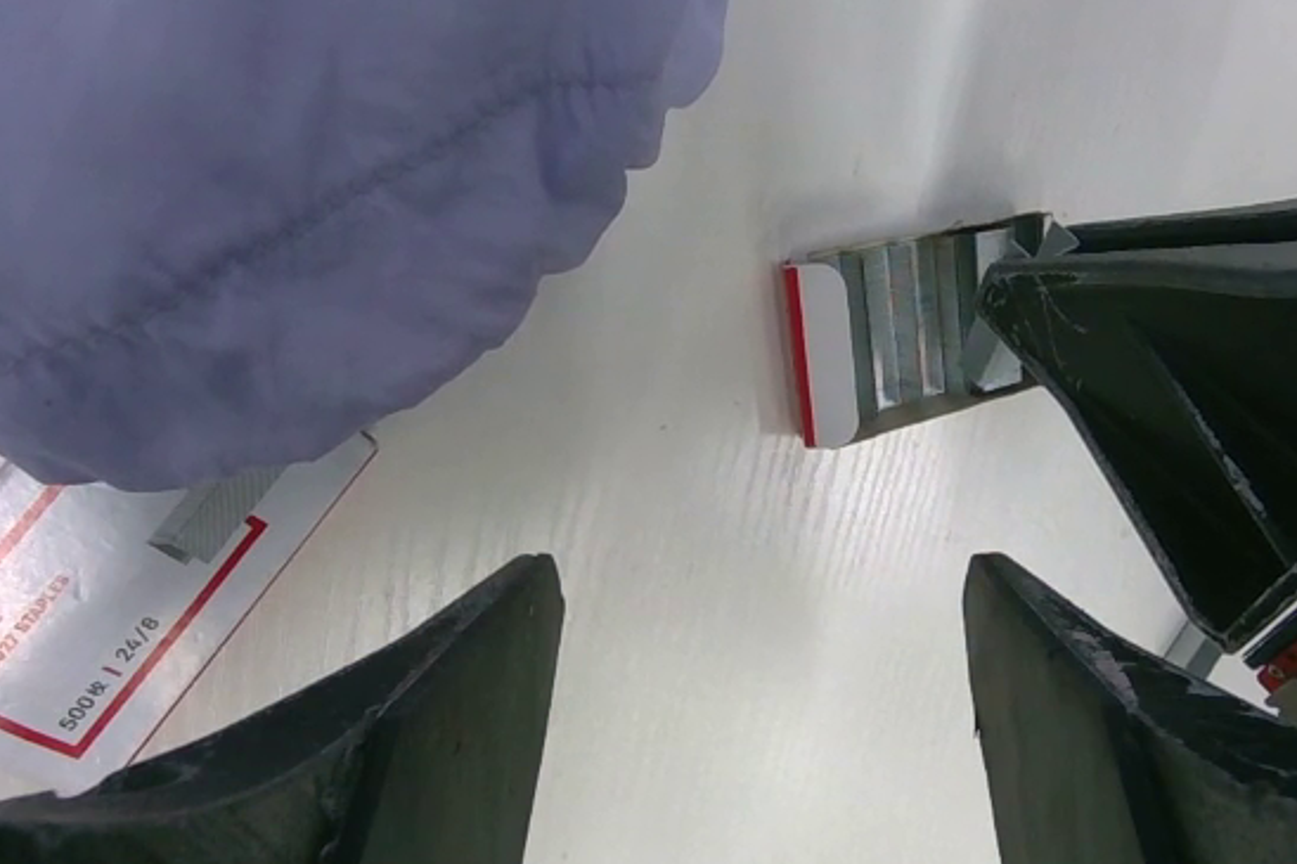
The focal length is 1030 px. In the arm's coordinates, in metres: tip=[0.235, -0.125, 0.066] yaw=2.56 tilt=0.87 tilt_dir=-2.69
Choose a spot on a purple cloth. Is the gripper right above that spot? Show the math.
Purple cloth: at (202, 131)
Spot straight below the gripper: (604, 501)
Error right in the image ≈ -0.068 m
Error up in the image ≈ 0.057 m
Image right, in the arm's axes = (cos(yaw), sin(yaw)) = (cos(2.56), sin(2.56)) = (-0.836, 0.549)
Image up, in the arm's axes = (-sin(yaw), cos(yaw)) = (-0.549, -0.836)
Move = error right × image right + error up × image up = -0.068 × (-0.836, 0.549) + 0.057 × (-0.549, -0.836) = (0.026, -0.085) m
New position = tip + move = (0.235, -0.125) + (0.026, -0.085) = (0.261, -0.210) m
Distance to move = √(0.026² + (-0.085)²) = 0.089 m
Lined up (within 0.02 m)? 0.089 ≥ 0.02, so no
